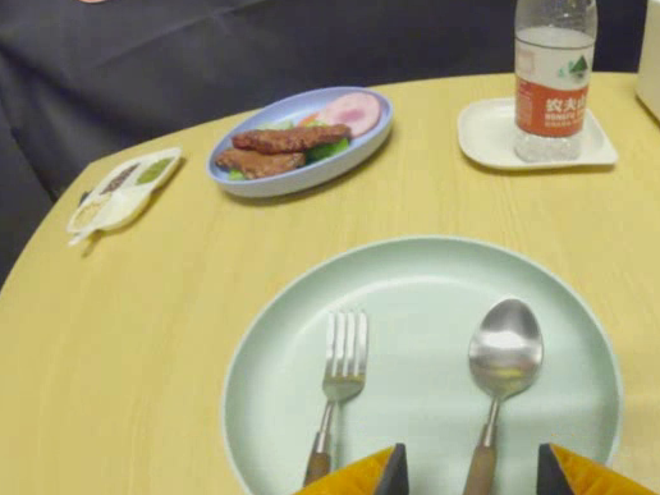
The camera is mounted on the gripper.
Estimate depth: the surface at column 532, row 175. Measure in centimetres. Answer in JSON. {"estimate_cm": 31.8}
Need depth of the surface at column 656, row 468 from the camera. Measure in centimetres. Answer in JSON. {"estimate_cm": 12.1}
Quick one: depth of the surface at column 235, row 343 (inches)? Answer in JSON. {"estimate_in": 10.9}
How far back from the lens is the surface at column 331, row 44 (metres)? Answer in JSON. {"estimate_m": 0.621}
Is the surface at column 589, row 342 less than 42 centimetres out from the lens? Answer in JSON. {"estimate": true}
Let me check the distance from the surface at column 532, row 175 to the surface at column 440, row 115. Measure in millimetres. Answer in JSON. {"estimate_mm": 166}
